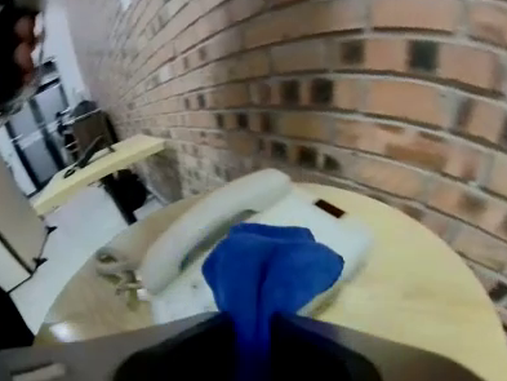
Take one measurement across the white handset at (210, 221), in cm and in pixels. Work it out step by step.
Real span ≈ 20.3 cm
Endpoints: (136, 279), (278, 170)
Span in pixels = √((278 − 136)² + (279 − 170)²) = 179 px
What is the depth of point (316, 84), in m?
0.28
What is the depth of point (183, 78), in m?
0.53
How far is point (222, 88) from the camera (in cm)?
44.3
